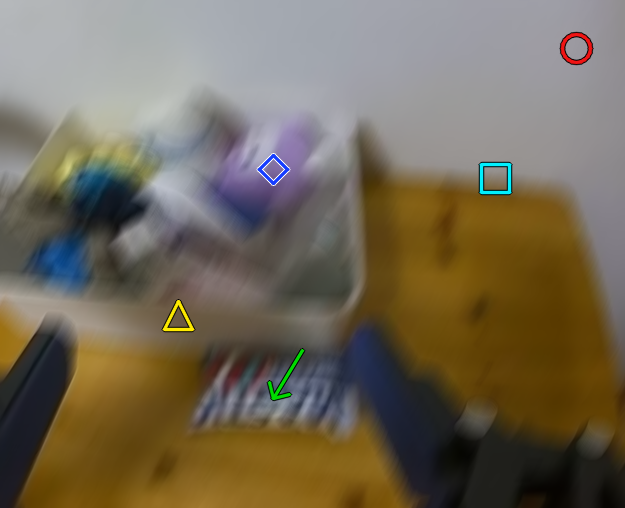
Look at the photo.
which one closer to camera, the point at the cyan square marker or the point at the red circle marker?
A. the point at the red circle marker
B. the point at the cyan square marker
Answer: A
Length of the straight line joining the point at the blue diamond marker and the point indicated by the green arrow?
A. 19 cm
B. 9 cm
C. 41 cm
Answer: A
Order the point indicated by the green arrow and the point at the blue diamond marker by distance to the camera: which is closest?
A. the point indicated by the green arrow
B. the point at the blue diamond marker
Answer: A
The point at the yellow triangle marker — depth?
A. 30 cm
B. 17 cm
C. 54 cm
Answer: A
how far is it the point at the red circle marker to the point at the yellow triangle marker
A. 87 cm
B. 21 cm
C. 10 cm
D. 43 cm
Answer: D
